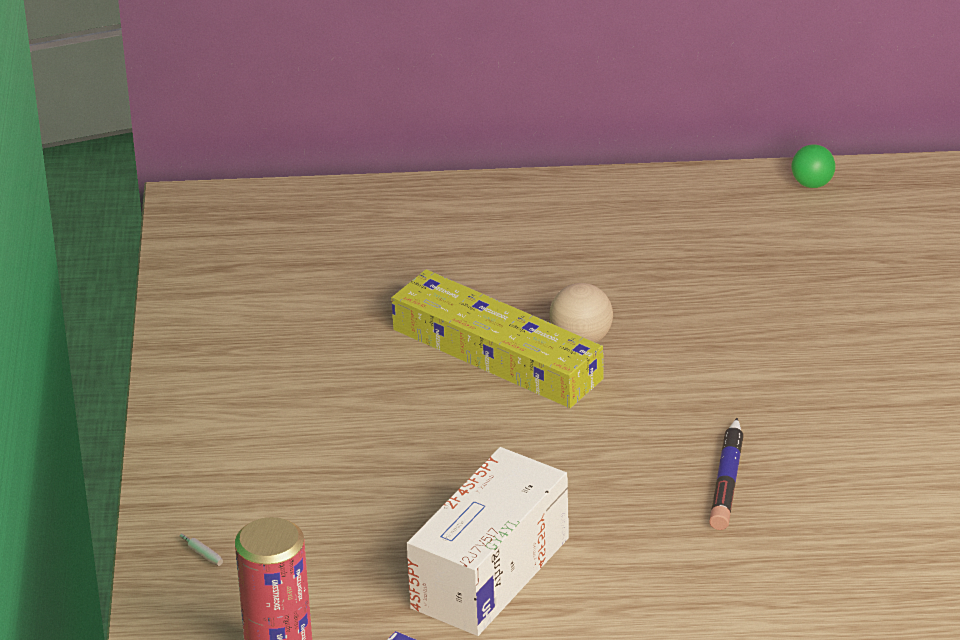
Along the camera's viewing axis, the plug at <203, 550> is 10.2 feet out.
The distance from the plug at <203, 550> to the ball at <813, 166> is 2.3 feet.
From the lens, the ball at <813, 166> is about 11.3 feet away.
